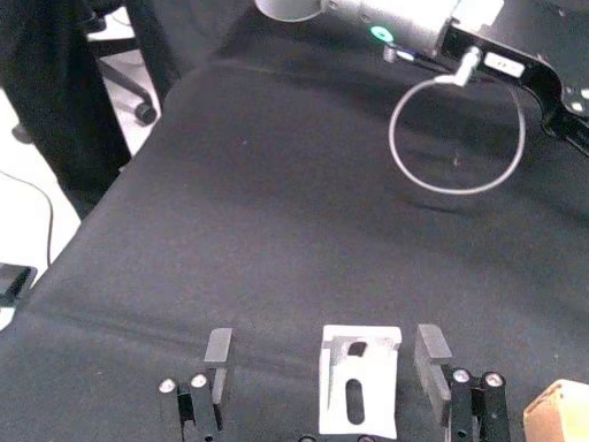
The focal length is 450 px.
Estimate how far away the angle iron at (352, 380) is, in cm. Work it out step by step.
Real size ≈ 3.7 cm
Opposite edges: (319, 378), (396, 383)
Size in pixels = √((396 − 319)² + (383 − 378)²) = 77 px
Depth = focal length × real size / size in pixels = 450 × 3.7 / 77 = 21.6 cm
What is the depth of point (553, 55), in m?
0.239
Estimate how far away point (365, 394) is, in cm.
22.1
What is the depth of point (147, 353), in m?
0.237
